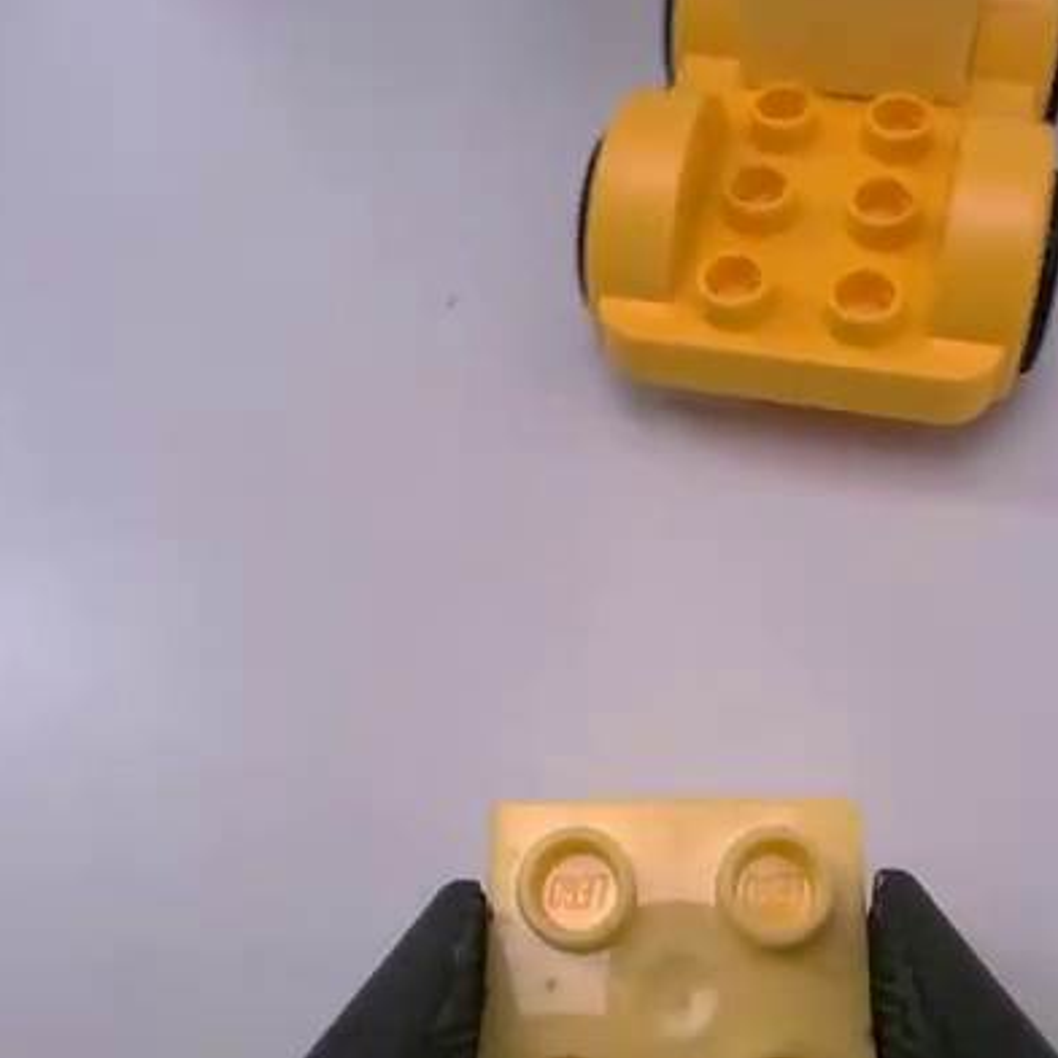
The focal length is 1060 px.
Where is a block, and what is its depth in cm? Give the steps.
Location: (678, 1018)
Endpoints: (489, 993), (867, 993)
Size in the image = 867 - 489 = 378 px
True size ~ 3.0 cm
Depth = focal length * true size / size in the image = 1060 * 3.0 / 378 = 8.4 cm
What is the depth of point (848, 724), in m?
0.13
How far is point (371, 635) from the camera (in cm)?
13.7
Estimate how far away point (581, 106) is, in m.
0.18
